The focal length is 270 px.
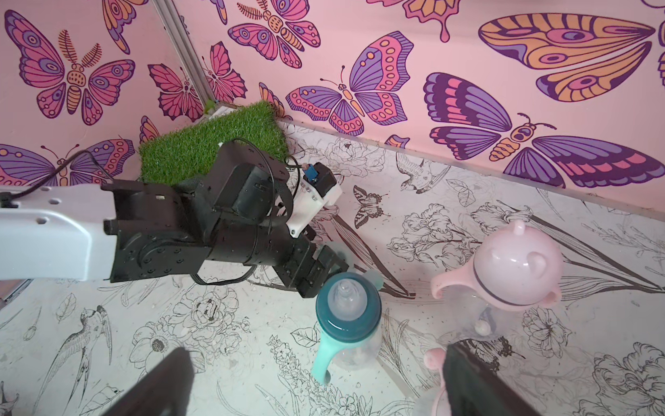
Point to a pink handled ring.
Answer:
[449,280]

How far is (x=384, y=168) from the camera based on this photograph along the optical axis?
58.1 centimetres

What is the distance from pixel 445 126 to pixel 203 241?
0.496 m

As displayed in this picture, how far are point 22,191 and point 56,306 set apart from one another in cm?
44.6

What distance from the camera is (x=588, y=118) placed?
44.6 centimetres

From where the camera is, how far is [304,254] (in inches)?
13.17

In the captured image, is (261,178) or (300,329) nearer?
(261,178)

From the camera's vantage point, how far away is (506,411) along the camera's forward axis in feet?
0.226

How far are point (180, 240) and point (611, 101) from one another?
594 millimetres

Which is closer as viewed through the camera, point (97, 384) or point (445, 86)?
point (97, 384)

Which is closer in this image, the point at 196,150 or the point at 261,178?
the point at 261,178

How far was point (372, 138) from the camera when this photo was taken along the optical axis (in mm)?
655

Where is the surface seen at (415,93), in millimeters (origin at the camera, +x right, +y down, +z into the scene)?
(158, -208, 537)

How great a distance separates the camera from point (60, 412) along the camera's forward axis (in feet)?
1.199

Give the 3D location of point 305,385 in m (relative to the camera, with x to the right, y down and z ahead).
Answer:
(-0.038, 0.222, 0.365)

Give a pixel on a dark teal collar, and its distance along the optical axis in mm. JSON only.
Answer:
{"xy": [345, 326], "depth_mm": 266}

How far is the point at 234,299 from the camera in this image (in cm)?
44.1

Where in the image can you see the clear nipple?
(345, 294)

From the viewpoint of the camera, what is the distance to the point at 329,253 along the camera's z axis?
1.125ft

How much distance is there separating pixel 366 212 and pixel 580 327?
0.331 metres
